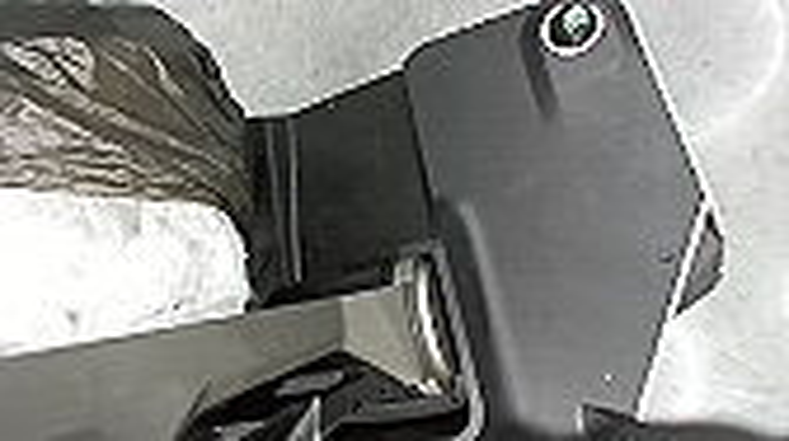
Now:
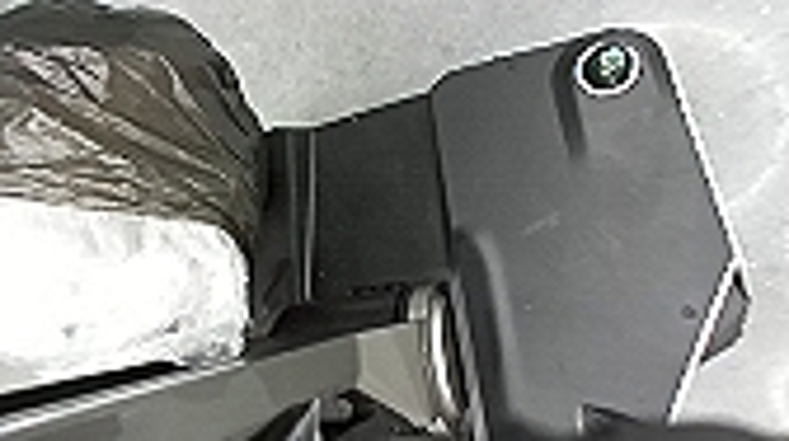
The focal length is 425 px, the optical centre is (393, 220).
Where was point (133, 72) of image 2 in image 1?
[119, 63]
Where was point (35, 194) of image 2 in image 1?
[33, 184]
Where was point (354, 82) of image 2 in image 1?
[328, 72]
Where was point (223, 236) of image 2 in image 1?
[220, 217]
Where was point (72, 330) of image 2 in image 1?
[77, 316]
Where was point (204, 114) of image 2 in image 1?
[189, 103]
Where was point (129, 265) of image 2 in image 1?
[128, 249]
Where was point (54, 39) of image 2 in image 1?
[36, 31]
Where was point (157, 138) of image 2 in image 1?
[145, 124]
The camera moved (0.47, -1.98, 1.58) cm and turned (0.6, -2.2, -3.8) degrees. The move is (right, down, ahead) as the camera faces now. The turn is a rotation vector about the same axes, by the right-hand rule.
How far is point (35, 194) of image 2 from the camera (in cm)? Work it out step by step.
In image 1: (33, 184)
Lens distortion: small
Corrected for the turn = (33, 184) rotated by (-0.6, 2.2, 3.8) degrees = (63, 167)
Shift in x = 63 - 35 = 28 px
Pixels from centre = 63 - 393 = -330 px
Depth = (focal length * move right - pixels from centre * move ahead) / shift = (425 * 0.47 - (-330) * 1.58) / 28 = (199.75 - (-521.4)) / 28 = 721.15 / 28 = 25.8 cm
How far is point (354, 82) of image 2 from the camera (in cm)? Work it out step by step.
In image 1: (328, 72)
Lens distortion: small
Corrected for the turn = (328, 72) rotated by (-0.6, 2.2, 3.8) degrees = (355, 74)
Shift in y = 74 - 82 = -8 px, too small to triangulate
Estimated depth: about 81.1 cm
